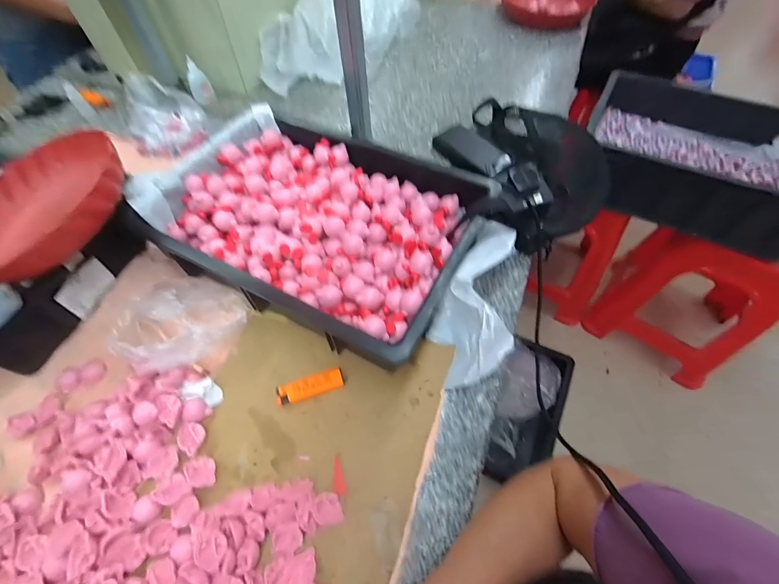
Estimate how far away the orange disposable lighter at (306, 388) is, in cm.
43.5
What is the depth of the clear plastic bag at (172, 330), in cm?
46.5
